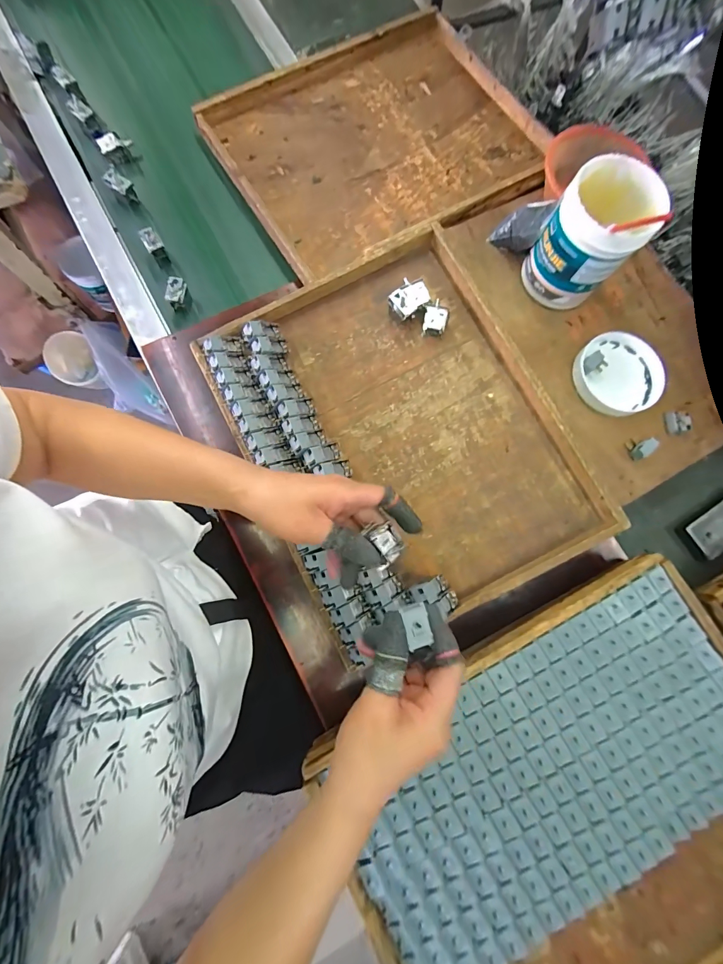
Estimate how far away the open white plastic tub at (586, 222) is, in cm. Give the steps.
Edge pixels: (524, 289), (653, 169)
Physical size ≈ 24.1 cm
Apparent size = sqrt((653 - 524)^2 + (289 - 169)^2) = 176 px
Focal length ≈ 350 px
Distance = focal length * physical size / apparent size = 350 * 24.1 / 176 = 47.9 cm
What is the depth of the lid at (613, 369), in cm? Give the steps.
Edge pixels: (571, 374), (666, 374)
Physical size ≈ 14.1 cm
Apparent size = 666 - 571 = 95 px
Distance = focal length * physical size / apparent size = 350 * 14.1 / 95 = 51.9 cm
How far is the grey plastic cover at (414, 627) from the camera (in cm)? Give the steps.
Edge pixels: (410, 604), (422, 649)
Physical size ≈ 3.6 cm
Apparent size = sqrt((422 - 410)^2 + (649 - 604)^2) = 47 px
Distance = focal length * physical size / apparent size = 350 * 3.6 / 47 = 26.8 cm
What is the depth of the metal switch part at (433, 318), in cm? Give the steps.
Edge pixels: (436, 301), (436, 336)
Physical size ≈ 4.9 cm
Apparent size = 336 - 301 = 35 px
Distance = focal length * physical size / apparent size = 350 * 4.9 / 35 = 49.0 cm
